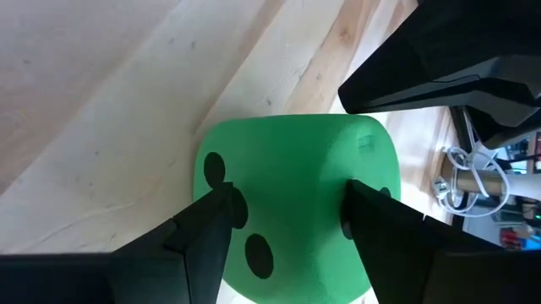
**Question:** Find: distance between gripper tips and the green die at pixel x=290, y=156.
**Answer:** approximately 2.1 cm

